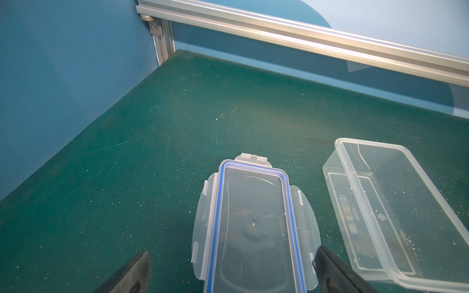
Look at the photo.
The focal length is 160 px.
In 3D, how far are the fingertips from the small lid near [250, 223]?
Roughly 8 centimeters.
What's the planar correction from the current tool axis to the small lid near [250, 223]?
2 centimeters to the right / 4 centimeters down.
